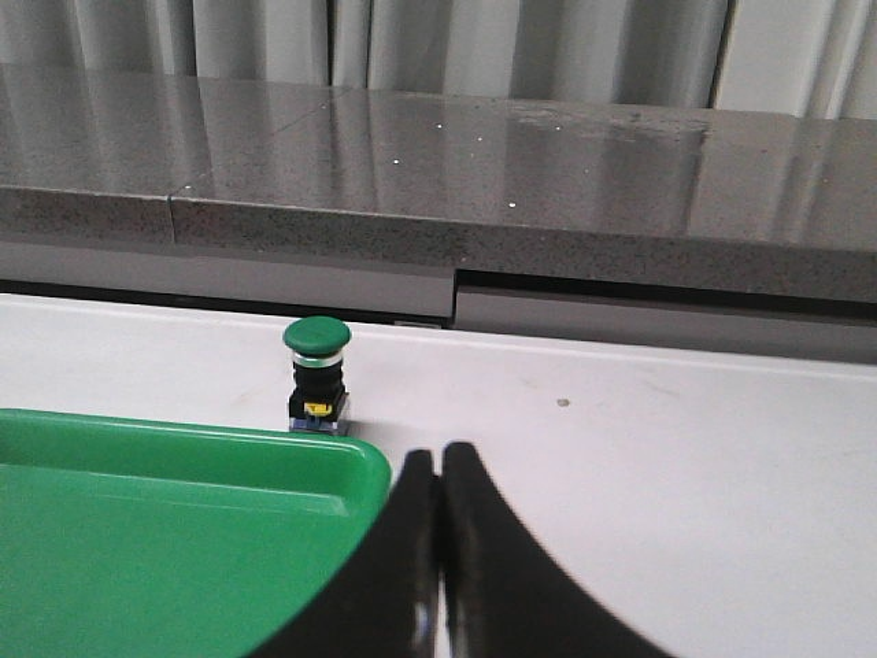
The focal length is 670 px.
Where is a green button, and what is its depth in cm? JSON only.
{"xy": [318, 335], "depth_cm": 38.2}
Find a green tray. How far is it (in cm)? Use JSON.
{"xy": [156, 538], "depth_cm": 34.0}
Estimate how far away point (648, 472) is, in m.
0.41
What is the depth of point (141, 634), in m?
0.29
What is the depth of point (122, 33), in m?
1.03
